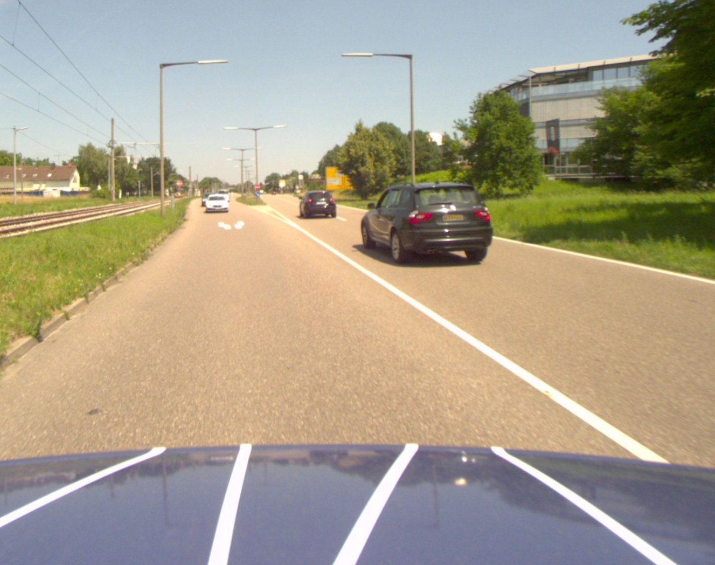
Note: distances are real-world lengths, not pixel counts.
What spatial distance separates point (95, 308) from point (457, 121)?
45672 millimetres

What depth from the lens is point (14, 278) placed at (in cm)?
660

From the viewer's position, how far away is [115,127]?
53.6 metres

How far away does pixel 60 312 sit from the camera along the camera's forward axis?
5.99m

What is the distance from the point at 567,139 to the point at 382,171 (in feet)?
78.6

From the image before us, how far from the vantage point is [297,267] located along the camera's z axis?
35.8ft

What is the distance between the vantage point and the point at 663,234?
15.3 metres

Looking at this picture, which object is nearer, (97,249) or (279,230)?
(97,249)

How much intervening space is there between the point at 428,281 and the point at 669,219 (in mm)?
11189

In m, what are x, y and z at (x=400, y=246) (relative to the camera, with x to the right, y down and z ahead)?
(0.73, -0.74, 10.19)

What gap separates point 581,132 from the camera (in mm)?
65024

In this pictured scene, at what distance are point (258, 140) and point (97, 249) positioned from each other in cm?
4623

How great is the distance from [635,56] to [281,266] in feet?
216

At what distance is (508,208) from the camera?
30.0ft

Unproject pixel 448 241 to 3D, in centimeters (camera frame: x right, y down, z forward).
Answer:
(133, -68, 839)

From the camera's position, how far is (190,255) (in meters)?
13.1

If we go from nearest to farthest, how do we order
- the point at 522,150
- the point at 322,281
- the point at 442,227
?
the point at 442,227, the point at 322,281, the point at 522,150

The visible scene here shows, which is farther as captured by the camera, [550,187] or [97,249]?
[550,187]

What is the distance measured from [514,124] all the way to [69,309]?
42.5m

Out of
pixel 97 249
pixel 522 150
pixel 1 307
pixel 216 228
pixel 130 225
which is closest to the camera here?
pixel 1 307

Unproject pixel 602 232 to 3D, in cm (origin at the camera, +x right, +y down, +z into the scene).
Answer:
(664, -157, 1585)

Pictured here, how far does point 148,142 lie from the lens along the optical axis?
55.2 meters

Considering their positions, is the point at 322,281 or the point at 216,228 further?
the point at 216,228
